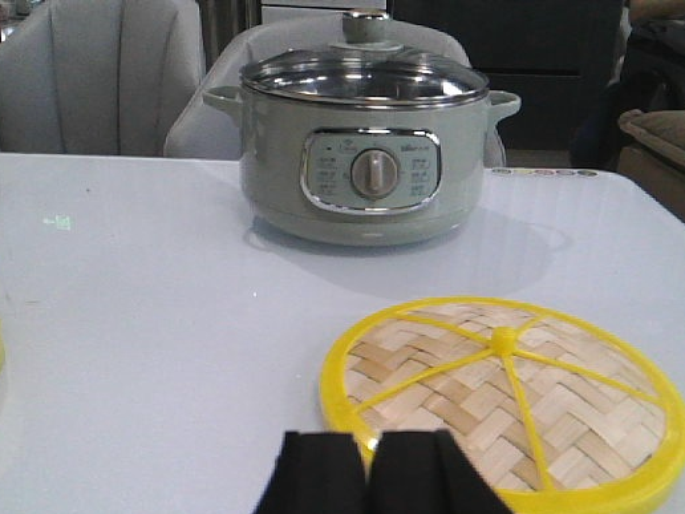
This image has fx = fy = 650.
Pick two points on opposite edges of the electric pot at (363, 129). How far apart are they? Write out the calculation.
Real span ≈ 25.4 cm
Edge pixels: (250, 200), (483, 75)
Apparent span = √((483 - 250)² + (200 - 75)²) = 264 px
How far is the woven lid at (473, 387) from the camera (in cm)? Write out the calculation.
Real span ≈ 21.4 cm
Edge pixels: (350, 330), (673, 480)
Apparent span = √((673 - 350)² + (480 - 330)²) = 356 px
Depth = focal length · real span / apparent span = 650 · 21.4 / 356 = 39.1 cm
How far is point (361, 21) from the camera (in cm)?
60.2
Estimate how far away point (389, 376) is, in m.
0.392
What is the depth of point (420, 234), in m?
0.602
